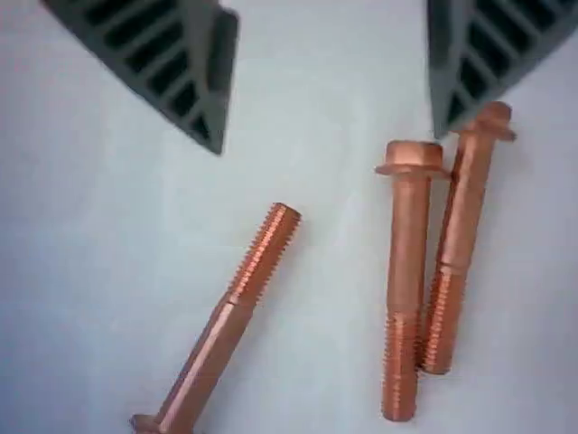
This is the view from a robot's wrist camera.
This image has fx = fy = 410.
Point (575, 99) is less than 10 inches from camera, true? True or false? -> True.
